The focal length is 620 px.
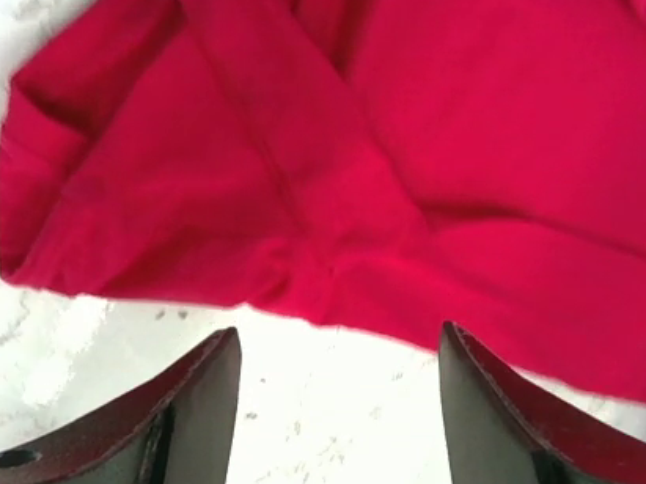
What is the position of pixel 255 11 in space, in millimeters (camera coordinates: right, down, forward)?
(-30, -101, 274)

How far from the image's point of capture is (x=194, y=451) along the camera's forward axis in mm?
103

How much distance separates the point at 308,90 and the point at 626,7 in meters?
0.215

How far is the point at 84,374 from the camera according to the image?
312mm

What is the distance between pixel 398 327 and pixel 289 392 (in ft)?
0.258

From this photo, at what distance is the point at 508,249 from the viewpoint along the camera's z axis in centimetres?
40.7

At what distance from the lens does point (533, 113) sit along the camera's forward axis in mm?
372

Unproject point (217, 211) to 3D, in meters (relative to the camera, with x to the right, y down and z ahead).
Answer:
(-0.051, -0.015, 0.303)

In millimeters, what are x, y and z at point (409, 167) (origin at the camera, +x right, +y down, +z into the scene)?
(49, -42, 346)

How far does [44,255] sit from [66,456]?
0.692 feet

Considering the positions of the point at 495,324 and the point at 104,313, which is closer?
the point at 104,313

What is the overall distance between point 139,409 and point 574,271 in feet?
1.359

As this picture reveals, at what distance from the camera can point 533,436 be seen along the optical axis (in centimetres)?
8.1

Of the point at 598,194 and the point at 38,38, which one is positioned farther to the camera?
the point at 598,194

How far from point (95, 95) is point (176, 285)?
9.7 cm

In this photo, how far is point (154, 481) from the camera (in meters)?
0.083

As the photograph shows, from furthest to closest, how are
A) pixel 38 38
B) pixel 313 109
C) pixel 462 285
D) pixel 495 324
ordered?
pixel 495 324
pixel 462 285
pixel 313 109
pixel 38 38

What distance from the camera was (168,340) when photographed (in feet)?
1.069

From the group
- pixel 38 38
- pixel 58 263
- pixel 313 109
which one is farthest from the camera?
pixel 313 109

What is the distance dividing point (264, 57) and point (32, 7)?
9.5cm

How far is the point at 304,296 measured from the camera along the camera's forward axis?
34.5cm

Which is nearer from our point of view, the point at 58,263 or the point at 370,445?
the point at 58,263

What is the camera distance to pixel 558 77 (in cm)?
37.0
